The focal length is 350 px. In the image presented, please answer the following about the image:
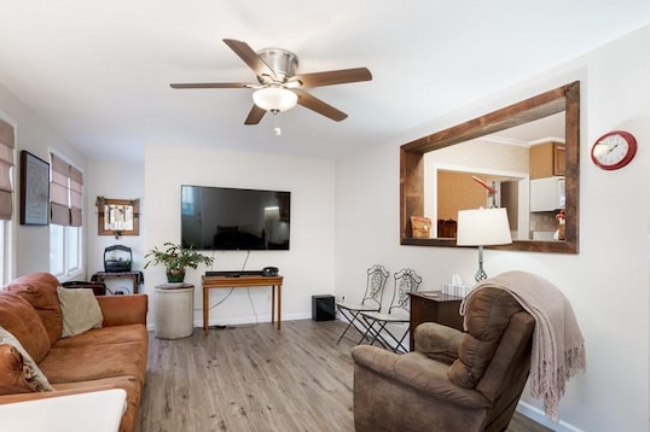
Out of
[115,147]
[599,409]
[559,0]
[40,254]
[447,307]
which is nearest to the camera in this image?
[559,0]

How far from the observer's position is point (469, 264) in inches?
126

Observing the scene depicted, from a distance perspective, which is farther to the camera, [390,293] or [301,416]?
[390,293]

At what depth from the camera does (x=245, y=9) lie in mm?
1844

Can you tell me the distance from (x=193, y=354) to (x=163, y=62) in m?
2.82

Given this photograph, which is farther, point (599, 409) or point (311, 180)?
point (311, 180)

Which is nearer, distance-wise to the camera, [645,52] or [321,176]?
[645,52]

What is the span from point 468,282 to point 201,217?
3.37 m

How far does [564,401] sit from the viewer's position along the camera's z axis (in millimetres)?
2336

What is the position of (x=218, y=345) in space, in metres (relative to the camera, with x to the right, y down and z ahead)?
(-1.21, 1.47, 3.98)

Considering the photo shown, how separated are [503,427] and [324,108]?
233cm

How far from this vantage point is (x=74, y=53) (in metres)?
2.30

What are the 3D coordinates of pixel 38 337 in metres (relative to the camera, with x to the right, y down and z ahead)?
(-1.79, 0.76, 2.16)

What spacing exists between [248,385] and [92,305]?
1.48 m

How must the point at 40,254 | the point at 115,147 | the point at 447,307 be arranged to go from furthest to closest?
the point at 115,147
the point at 40,254
the point at 447,307

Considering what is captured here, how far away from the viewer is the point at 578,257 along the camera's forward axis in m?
2.33

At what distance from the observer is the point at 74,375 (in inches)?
77.4

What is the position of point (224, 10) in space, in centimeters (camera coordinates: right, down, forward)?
(-53, -108, 185)

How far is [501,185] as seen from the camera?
17.8 ft

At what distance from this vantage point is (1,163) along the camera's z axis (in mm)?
2714

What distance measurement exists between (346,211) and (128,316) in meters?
3.16

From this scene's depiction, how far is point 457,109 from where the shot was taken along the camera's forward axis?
333cm

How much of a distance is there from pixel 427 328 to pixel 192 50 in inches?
94.4
